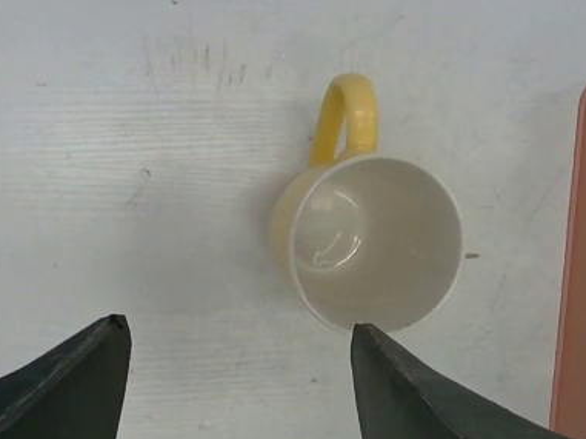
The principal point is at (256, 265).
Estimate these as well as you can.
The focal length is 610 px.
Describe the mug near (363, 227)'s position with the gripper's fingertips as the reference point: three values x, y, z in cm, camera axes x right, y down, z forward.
(6.9, -4.0, 21.4)

